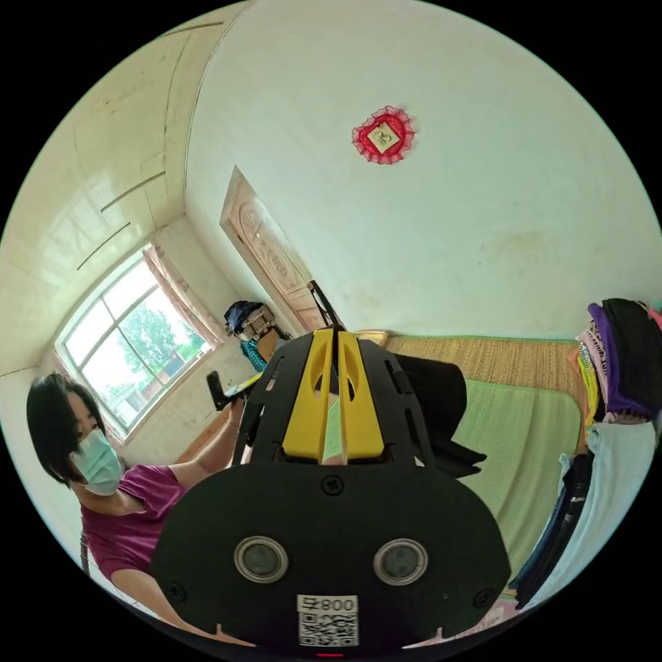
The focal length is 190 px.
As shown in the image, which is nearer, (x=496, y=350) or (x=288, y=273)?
(x=496, y=350)

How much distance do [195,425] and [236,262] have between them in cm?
284.8

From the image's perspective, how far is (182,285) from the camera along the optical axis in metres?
2.49

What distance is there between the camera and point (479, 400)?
0.60m

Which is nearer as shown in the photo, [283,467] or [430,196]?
[283,467]

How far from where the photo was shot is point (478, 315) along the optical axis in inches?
29.98

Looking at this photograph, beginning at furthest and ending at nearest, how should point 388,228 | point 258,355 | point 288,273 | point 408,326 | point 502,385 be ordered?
point 258,355 > point 288,273 > point 408,326 > point 388,228 > point 502,385

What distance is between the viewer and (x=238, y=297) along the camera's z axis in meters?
3.07

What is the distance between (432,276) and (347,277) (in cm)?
54.0

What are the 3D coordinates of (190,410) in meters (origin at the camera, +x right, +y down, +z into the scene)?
(-2.489, 1.307, 2.676)

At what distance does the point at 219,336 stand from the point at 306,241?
2486 mm

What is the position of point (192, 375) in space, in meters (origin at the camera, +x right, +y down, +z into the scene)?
(-2.370, 0.673, 2.710)

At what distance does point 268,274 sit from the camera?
211.2cm

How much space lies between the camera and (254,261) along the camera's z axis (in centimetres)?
209.4

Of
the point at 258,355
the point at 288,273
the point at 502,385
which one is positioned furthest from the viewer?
the point at 258,355

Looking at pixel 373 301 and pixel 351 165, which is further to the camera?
pixel 373 301

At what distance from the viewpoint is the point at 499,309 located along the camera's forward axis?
2.195 ft

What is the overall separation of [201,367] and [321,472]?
356.9 centimetres

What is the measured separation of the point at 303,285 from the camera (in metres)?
1.75

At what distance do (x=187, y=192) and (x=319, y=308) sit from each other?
2669 millimetres

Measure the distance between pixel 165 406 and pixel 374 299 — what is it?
3635mm

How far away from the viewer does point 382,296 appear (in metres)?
1.11

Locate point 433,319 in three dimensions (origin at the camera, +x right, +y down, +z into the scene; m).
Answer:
(0.537, -0.085, 0.966)
